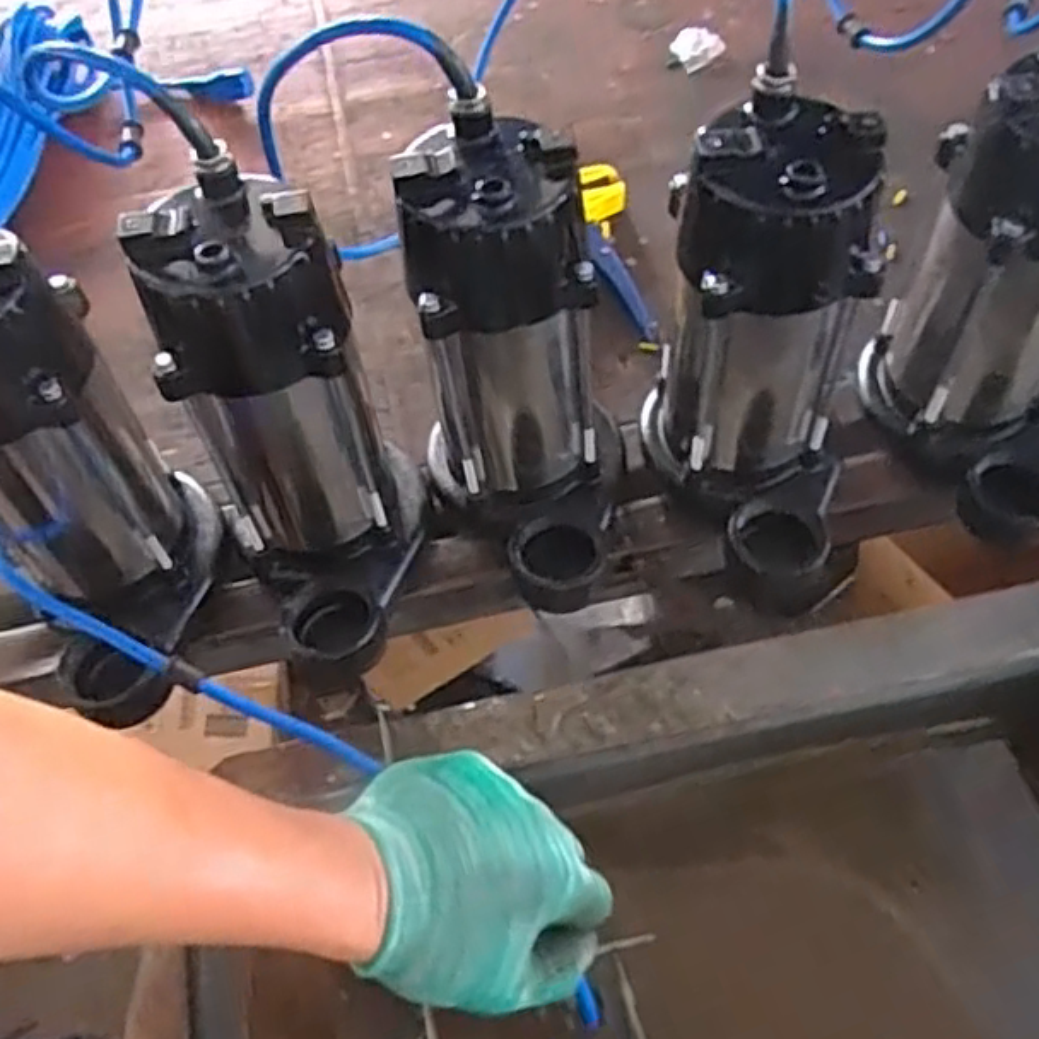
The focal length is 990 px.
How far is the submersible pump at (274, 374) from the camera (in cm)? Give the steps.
Opposite edges: (196, 156), (381, 649)
Actual size ≈ 27.7 cm
Apparent size = √((381 - 196)² + (649 - 156)²) = 527 px
Depth = focal length × actual size / apparent size = 990 × 27.7 / 527 = 52.0 cm
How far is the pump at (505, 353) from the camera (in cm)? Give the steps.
Opposite edges: (482, 91), (546, 609)
Actual size ≈ 27.7 cm
Apparent size = √((546 - 482)² + (609 - 91)²) = 522 px
Depth = focal length × actual size / apparent size = 990 × 27.7 / 522 = 52.5 cm
